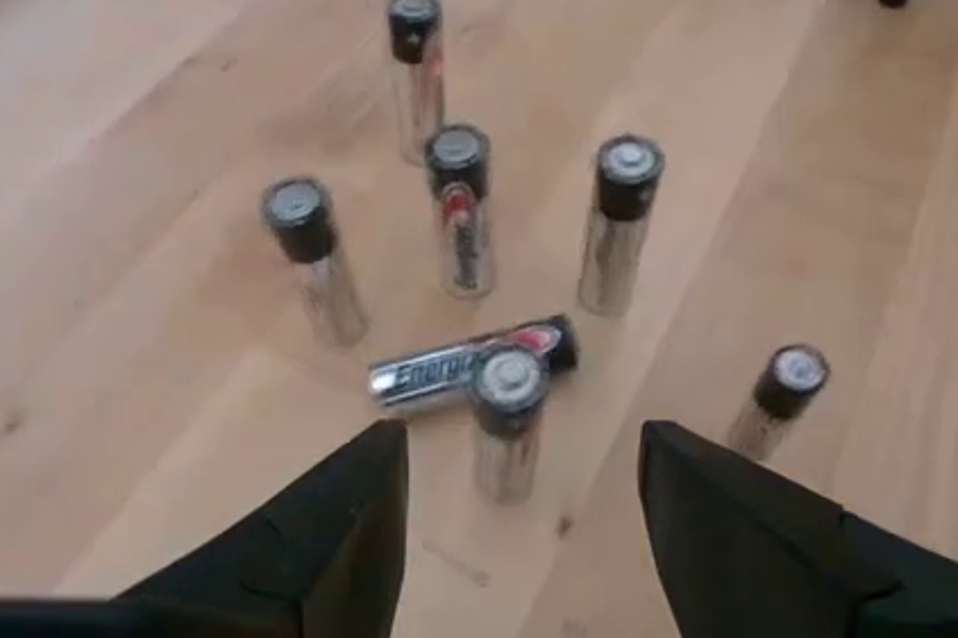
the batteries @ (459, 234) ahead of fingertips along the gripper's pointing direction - 7.7cm
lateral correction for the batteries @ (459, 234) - 1.1cm left
